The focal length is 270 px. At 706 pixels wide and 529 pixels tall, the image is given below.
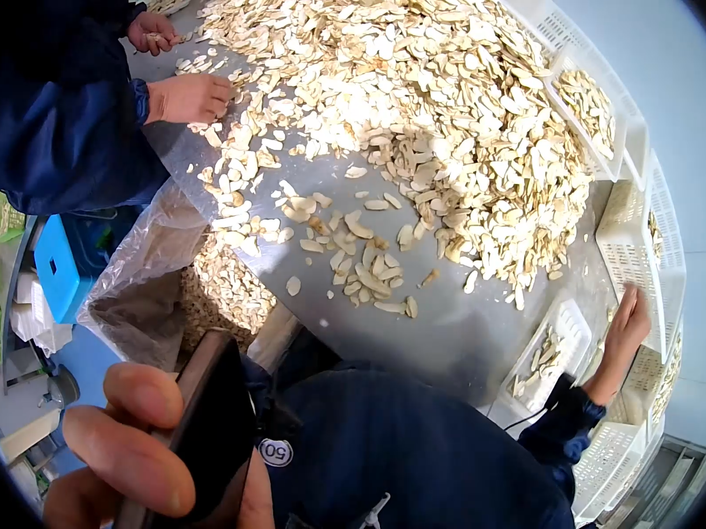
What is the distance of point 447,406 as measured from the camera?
0.24 metres

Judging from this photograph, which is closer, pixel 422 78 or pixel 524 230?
pixel 422 78

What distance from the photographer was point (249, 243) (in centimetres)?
38.0

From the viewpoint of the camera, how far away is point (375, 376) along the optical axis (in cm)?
27.6

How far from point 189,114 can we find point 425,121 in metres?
0.36

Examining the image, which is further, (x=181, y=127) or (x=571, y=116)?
(x=181, y=127)

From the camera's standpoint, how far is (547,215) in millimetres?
362

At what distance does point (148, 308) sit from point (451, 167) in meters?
0.77

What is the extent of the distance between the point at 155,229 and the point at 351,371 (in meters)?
0.56

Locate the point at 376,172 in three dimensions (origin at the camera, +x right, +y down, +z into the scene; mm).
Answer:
(36, -147, 415)

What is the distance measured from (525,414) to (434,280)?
376 millimetres

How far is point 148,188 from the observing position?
54.2cm

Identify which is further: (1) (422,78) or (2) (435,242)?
(2) (435,242)

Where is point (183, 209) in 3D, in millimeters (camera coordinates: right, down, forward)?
(-418, -134, 559)

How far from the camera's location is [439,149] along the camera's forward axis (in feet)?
1.22

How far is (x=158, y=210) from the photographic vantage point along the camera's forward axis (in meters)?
0.47

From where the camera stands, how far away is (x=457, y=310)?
1.389 ft

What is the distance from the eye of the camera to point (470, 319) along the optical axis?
428 mm

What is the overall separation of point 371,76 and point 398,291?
343mm

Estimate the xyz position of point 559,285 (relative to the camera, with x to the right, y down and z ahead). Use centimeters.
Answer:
(45.9, 4.9, 47.2)

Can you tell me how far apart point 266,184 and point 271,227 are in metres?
0.07
